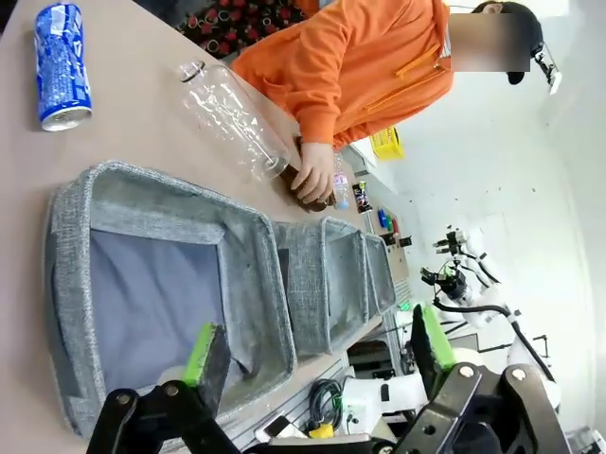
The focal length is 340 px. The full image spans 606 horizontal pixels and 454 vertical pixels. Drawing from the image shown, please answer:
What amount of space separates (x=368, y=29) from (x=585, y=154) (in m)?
2.82

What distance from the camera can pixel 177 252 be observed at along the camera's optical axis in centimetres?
38.3

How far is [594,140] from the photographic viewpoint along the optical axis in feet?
6.68

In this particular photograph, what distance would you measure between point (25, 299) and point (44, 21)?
9.77 inches

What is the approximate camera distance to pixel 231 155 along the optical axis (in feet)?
1.80

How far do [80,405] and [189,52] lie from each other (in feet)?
1.69

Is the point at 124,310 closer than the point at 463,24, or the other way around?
the point at 124,310

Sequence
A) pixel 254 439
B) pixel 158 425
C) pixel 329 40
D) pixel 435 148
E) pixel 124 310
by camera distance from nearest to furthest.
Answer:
pixel 158 425 → pixel 124 310 → pixel 254 439 → pixel 329 40 → pixel 435 148

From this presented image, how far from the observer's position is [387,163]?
110.67 inches

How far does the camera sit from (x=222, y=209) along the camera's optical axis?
0.41 meters

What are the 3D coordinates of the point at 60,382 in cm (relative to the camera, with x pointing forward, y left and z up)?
(20.7, 19.5, -12.0)

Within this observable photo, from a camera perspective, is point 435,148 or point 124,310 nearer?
point 124,310

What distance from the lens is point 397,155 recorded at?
239.4cm

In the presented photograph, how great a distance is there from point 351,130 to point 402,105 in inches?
6.87

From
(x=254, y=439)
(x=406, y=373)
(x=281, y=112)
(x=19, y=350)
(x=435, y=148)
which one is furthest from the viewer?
(x=435, y=148)

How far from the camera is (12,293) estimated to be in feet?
0.64

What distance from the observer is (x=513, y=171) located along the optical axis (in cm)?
310.4

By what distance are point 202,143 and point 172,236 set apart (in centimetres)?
16.8

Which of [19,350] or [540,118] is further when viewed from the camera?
[540,118]

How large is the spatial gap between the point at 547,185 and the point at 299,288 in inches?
139.45

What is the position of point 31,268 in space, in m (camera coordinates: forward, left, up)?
(0.217, 0.222, -0.029)

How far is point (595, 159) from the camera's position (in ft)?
6.94

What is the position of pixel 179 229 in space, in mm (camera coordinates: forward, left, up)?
(391, 148, 3)
